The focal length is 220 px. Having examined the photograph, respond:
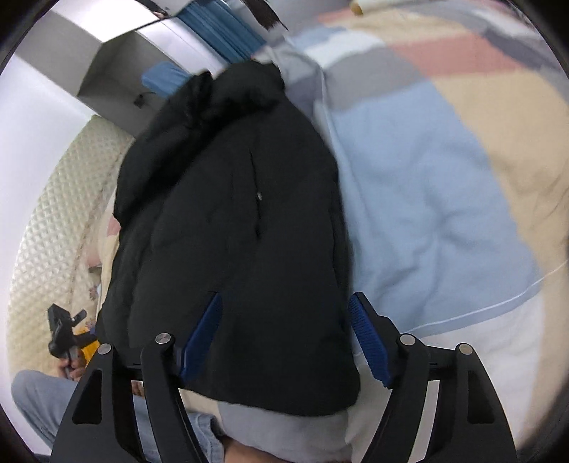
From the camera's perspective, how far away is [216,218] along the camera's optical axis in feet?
0.76

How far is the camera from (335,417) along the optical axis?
4.63 inches

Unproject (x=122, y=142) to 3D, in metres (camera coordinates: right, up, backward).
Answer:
(-0.987, 0.585, -0.985)

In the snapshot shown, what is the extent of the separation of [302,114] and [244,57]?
6.737 feet

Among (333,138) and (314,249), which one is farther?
(333,138)

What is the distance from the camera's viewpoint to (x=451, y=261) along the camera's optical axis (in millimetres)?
121

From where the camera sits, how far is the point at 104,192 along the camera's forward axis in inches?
33.96

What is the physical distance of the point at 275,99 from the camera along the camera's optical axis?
23.4 centimetres

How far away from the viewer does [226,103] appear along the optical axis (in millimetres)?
276

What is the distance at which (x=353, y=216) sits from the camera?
0.17 meters

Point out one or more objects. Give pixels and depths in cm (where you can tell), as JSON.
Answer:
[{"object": "small black tripod", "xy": [60, 335]}, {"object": "bedspread", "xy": [420, 199], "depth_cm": 14.9}]

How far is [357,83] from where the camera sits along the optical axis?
23.9 cm

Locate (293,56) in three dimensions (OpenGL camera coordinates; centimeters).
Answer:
(2.9, 46.1, -41.5)

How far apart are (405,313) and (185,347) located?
13.7cm

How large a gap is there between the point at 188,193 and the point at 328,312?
0.27 metres

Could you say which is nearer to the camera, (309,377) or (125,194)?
(309,377)

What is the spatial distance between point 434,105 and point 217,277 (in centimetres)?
28.4

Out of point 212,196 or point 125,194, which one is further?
point 125,194
